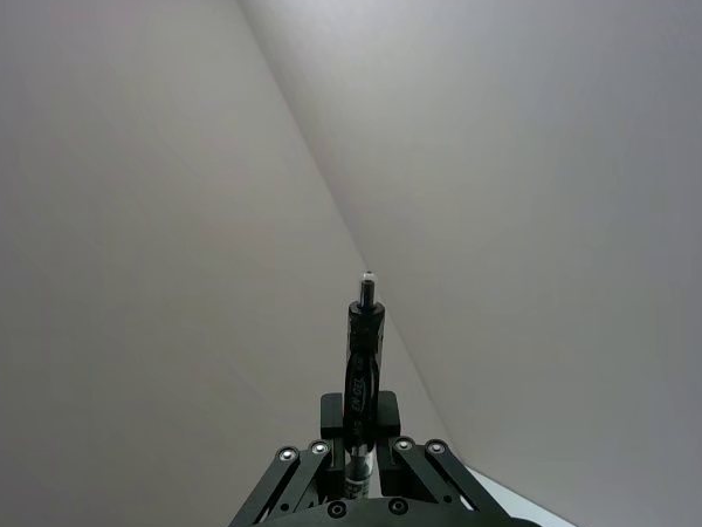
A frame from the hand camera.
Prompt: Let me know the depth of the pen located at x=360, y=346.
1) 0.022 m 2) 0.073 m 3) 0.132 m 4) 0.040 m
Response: 3) 0.132 m

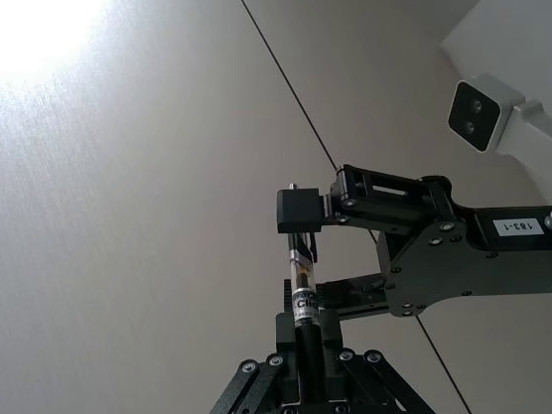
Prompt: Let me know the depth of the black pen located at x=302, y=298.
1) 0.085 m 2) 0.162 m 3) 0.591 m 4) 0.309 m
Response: 2) 0.162 m

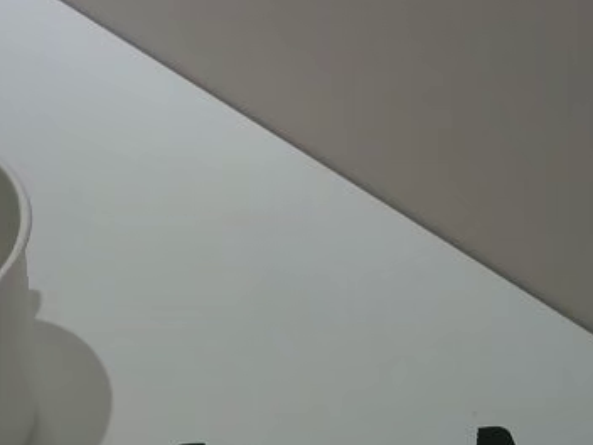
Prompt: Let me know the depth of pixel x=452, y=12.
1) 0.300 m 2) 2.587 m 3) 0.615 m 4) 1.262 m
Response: 1) 0.300 m

